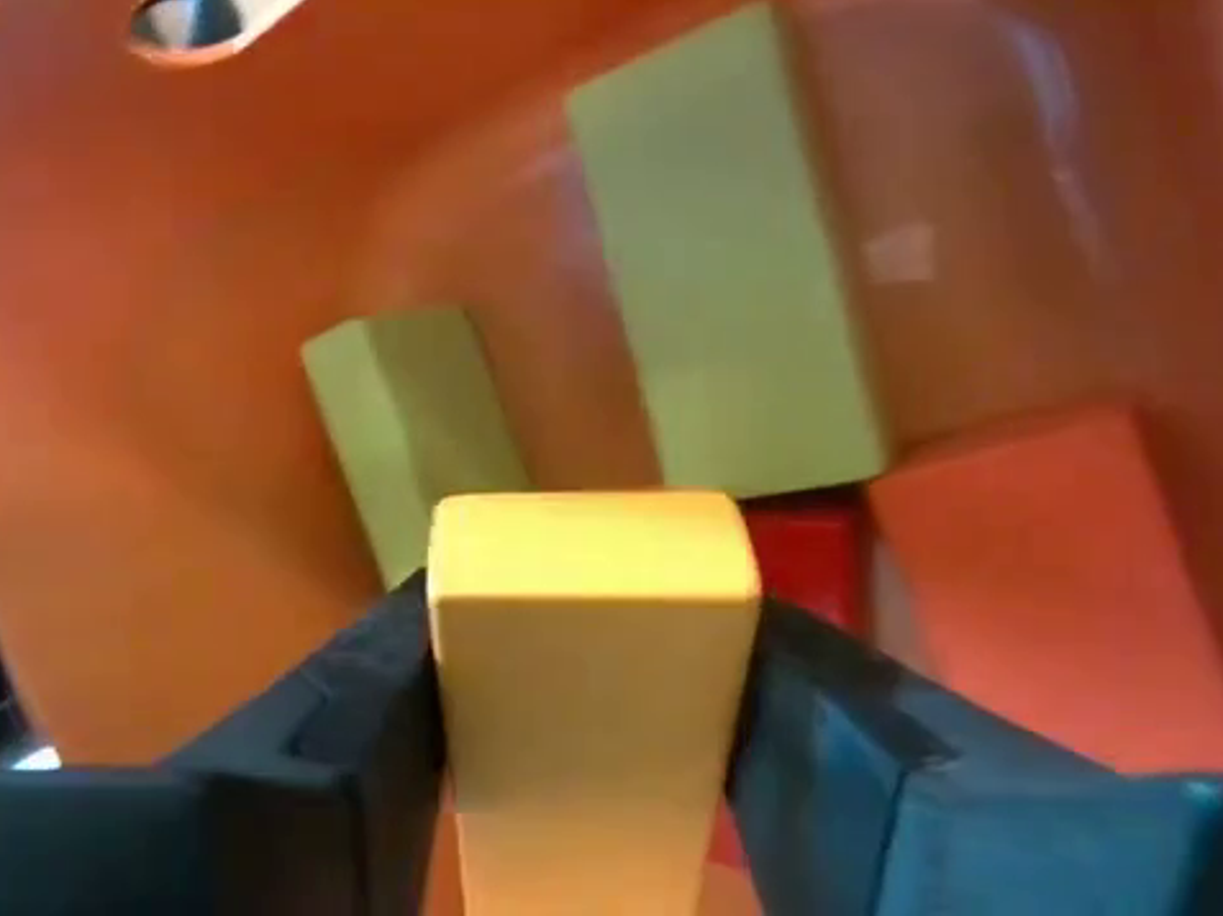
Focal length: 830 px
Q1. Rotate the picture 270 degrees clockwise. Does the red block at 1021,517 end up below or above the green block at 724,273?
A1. above

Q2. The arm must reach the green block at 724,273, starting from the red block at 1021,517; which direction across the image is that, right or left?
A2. left

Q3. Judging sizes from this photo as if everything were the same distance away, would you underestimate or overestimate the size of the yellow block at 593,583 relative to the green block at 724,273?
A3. overestimate

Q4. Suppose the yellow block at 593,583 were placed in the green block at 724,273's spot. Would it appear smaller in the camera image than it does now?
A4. yes

